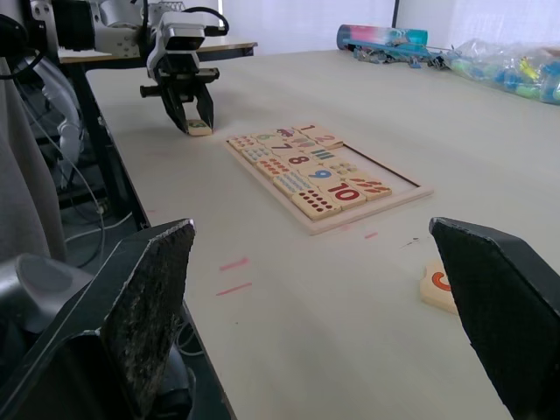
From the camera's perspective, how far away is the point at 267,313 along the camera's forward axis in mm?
188

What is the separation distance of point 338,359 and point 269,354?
34 millimetres

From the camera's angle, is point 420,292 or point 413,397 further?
point 420,292

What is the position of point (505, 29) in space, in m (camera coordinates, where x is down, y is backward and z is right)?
(-0.431, -0.804, 0.549)

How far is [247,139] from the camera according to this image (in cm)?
39.5

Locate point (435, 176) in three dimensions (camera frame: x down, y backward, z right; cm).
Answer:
(-3.1, -32.2, 15.0)

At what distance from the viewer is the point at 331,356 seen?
16.5 centimetres

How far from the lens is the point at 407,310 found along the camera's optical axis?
7.42 inches

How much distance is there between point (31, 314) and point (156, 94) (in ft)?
0.948

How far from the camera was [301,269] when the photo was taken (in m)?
0.218

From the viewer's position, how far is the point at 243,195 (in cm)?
29.6

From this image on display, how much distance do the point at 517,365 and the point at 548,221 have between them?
24.8 cm

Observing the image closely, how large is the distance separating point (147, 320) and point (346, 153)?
1.064 ft

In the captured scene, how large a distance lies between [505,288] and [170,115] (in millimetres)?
417

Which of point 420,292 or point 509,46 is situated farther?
point 509,46

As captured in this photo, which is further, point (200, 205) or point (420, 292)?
point (200, 205)

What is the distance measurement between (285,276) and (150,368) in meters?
0.148

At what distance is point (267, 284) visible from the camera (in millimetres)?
207

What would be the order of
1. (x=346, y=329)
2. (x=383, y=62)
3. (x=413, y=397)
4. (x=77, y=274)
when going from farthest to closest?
(x=383, y=62)
(x=77, y=274)
(x=346, y=329)
(x=413, y=397)

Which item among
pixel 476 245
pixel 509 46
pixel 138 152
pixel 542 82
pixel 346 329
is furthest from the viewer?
pixel 509 46

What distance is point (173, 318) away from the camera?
0.083 meters

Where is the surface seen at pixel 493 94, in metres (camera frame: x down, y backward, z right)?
(-0.196, -0.572, 0.369)

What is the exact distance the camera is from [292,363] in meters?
0.162
